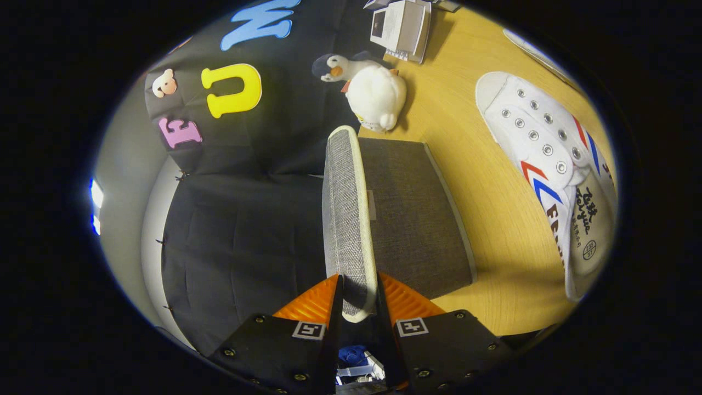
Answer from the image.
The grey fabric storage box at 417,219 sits 8 in from the camera.
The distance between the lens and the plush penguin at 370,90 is 12 in.
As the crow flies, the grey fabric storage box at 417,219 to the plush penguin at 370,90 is 12 in.
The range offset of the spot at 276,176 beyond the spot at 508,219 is 33 in.
